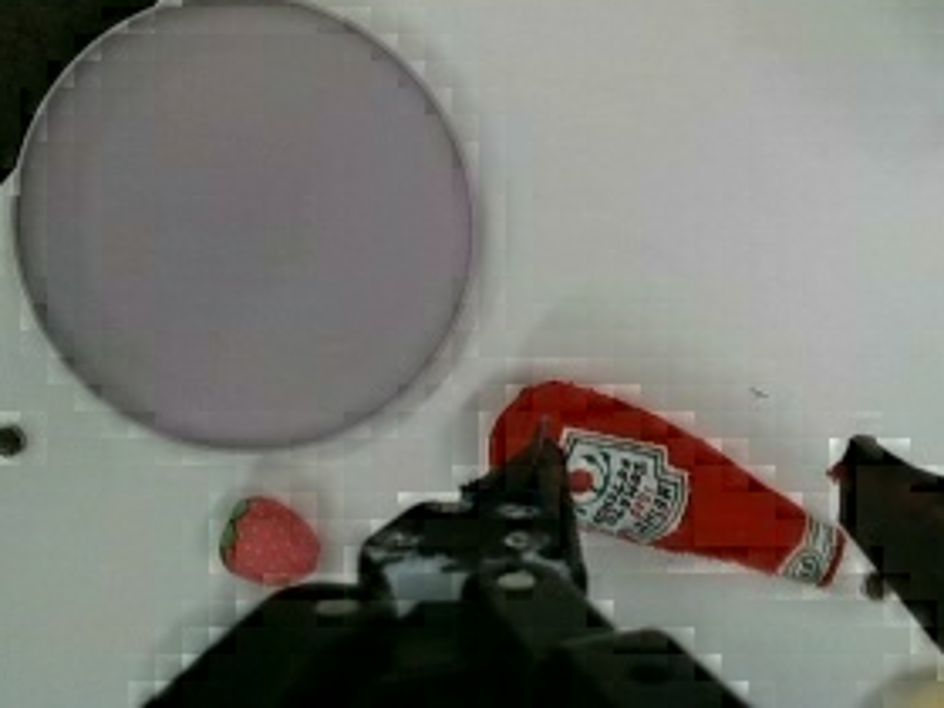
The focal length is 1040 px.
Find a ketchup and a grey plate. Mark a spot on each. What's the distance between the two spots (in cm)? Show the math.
Ketchup: at (662, 493), depth ≈ 54.1 cm
Grey plate: at (244, 220), depth ≈ 55.2 cm
Gap in the image plane ≈ 26.2 cm
Depth gap = 55.2 - 54.1 = 1.1 cm
Distance = √(gap in the image plane² + depth gap²) = √(26.2² + 1.1²) = 26.2 cm
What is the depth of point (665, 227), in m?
0.589
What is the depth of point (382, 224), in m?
0.560
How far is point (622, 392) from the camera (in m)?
0.586
